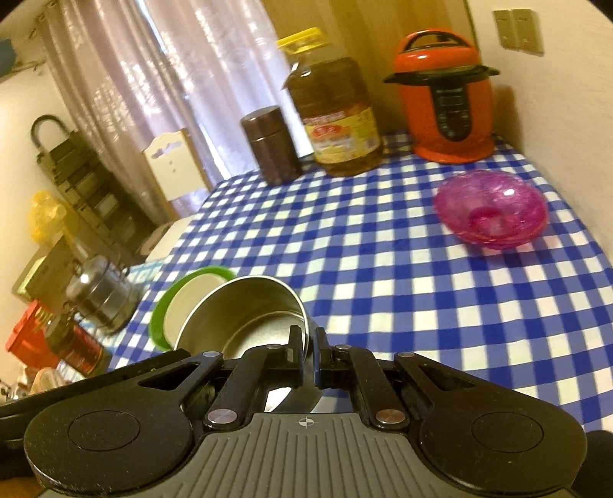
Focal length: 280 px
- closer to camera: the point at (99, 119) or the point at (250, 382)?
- the point at (250, 382)
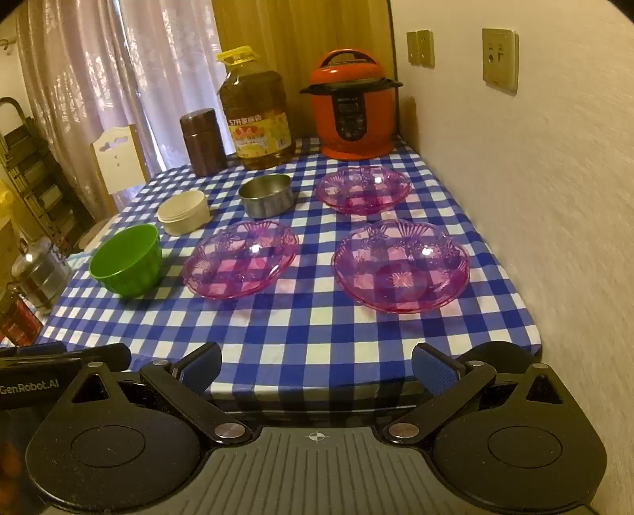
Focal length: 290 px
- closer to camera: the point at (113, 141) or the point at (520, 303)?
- the point at (520, 303)
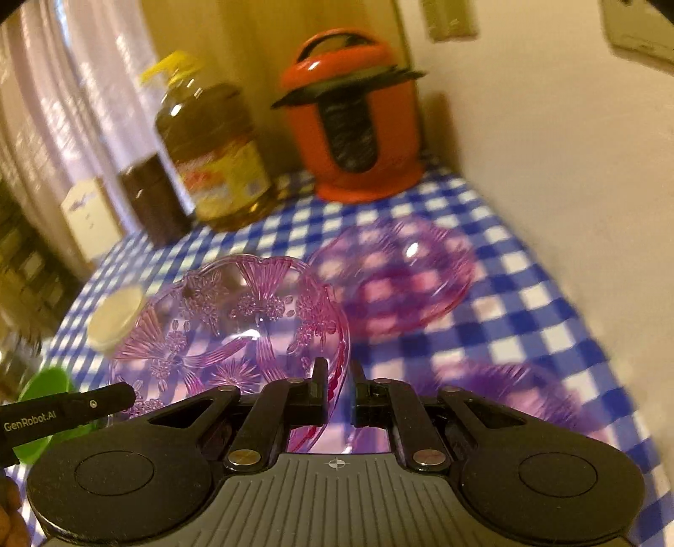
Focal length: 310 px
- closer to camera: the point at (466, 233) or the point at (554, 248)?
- the point at (554, 248)
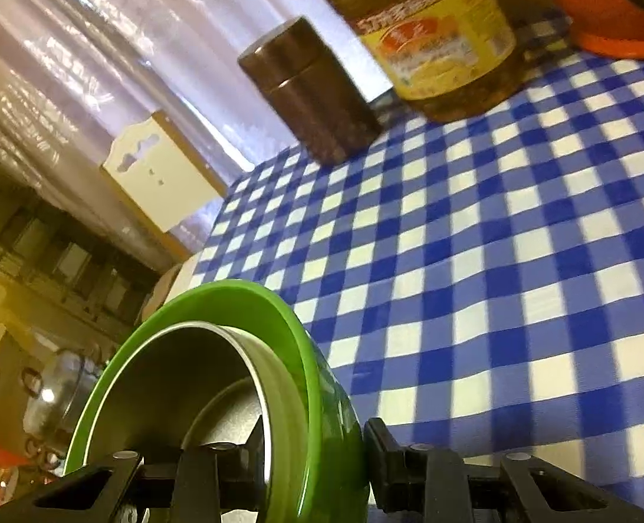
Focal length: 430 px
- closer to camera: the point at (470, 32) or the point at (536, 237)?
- the point at (536, 237)
